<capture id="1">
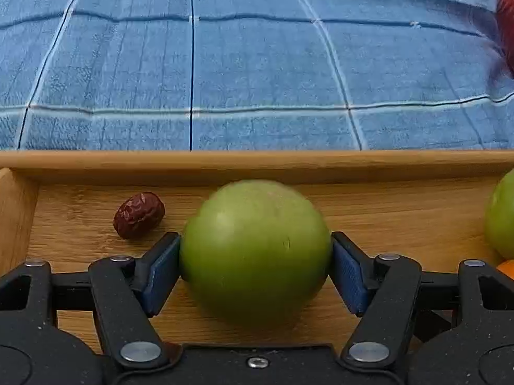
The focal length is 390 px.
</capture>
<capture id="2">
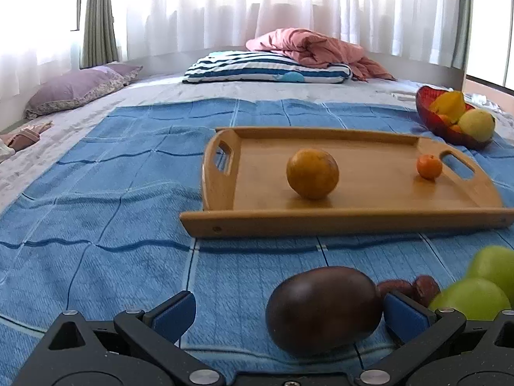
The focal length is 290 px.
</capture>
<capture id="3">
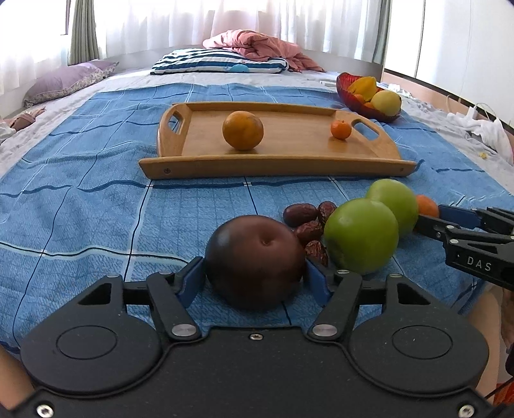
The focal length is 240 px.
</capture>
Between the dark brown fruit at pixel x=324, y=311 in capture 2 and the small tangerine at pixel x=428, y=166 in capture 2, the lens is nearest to the dark brown fruit.
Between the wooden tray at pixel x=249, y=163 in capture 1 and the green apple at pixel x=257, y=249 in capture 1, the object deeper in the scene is the wooden tray.
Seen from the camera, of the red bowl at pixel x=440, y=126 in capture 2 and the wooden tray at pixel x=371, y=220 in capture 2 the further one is the red bowl.
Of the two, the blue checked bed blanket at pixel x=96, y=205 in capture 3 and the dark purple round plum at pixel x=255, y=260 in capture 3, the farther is the blue checked bed blanket.
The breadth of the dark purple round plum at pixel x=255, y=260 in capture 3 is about 5.8 centimetres.
